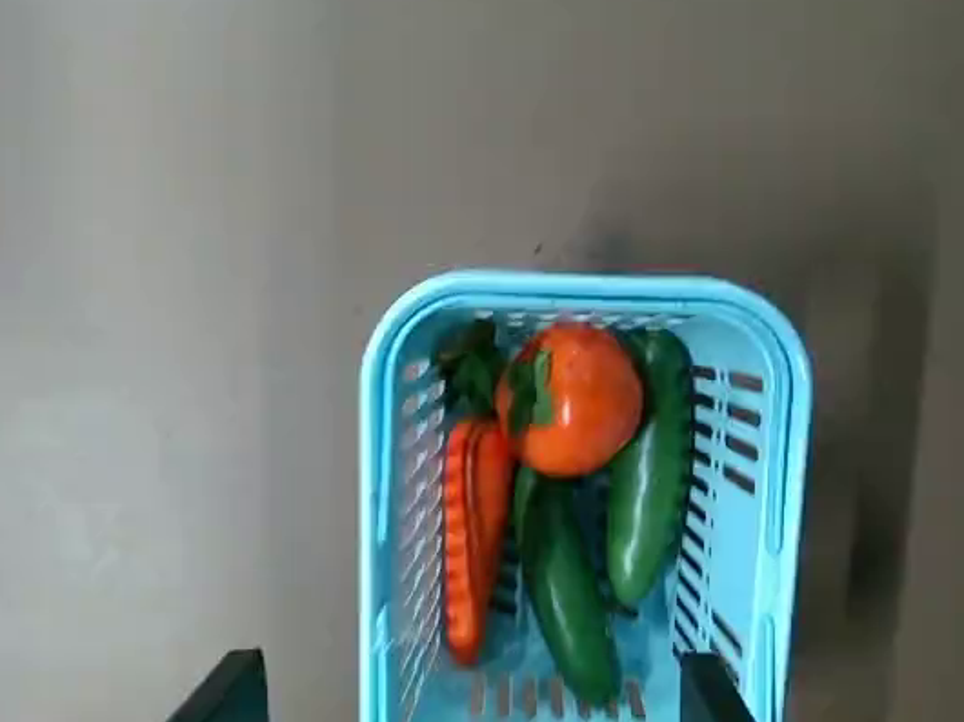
From the wrist cam's point of view, where is the tomato relative to the gripper's aim, horizontally and vertically? Answer in a sentence.

The in-plane displacement between the gripper axis and the tomato amounts to 3.8cm right and 3.6cm up.

What's the distance between the gripper's fingertips and the long orange-red vegetable? Answer in a sentence.

The long orange-red vegetable is located 27.4cm from the end effector's fingertips.

how far do the fingers have to go forward to get to the shopping basket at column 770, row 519
Answer in a sentence.

Moving straight along its axis, the tool tip reaches the level of the shopping basket after 17.1cm.

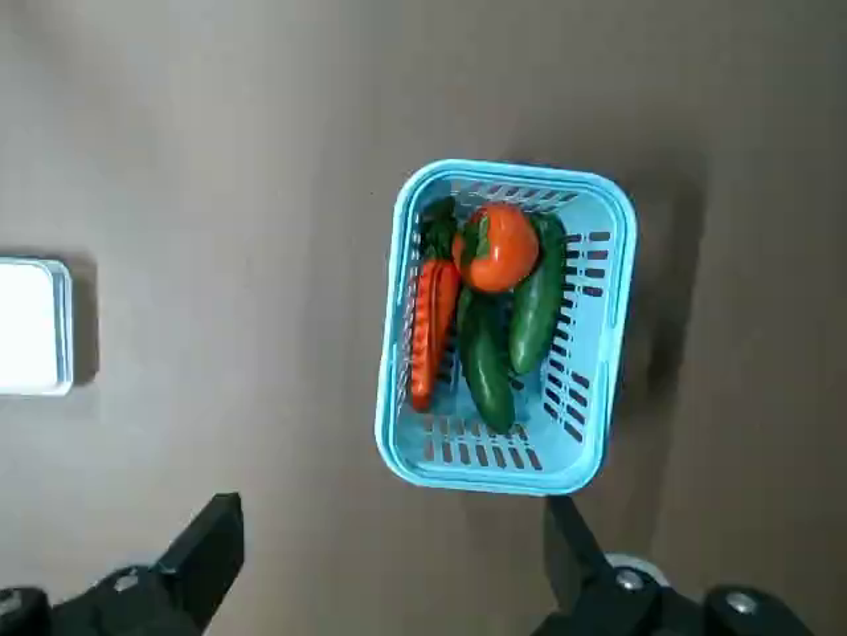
From the wrist cam's point of view, where is the tomato relative to the gripper's aim, horizontally and vertically? Answer in a sentence.

The in-plane displacement between the gripper axis and the tomato amounts to 7.5cm right and 8.3cm up.

What's the distance between the gripper's fingertips and the shopping basket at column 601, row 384? Answer in a sentence.

The shopping basket is located 32.9cm from the end effector's fingertips.

how far do the fingers have to go forward to get to the tomato
Answer in a sentence.

Moving straight along its axis, the tool tip reaches the level of the tomato after 34.0cm.

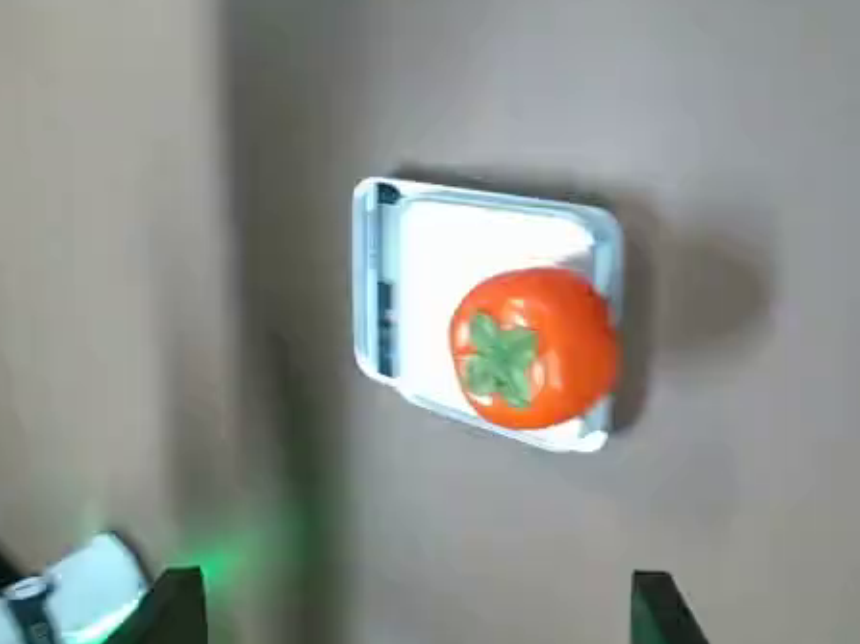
From the wrist cam's point of view, where is the orange-red tomato relative to the gripper's aim, horizontally and vertically? Answer in a sentence.

The in-plane displacement between the gripper axis and the orange-red tomato amounts to 3.9cm right and 1.8cm up.

What's the distance between the gripper's fingertips and the small silver scale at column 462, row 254? Answer in a sentence.

The small silver scale is located 30.0cm from the end effector's fingertips.

how far do the fingers have to go forward to get to the orange-red tomato
Answer in a sentence.

Moving straight along its axis, the tool tip reaches the level of the orange-red tomato after 19.7cm.

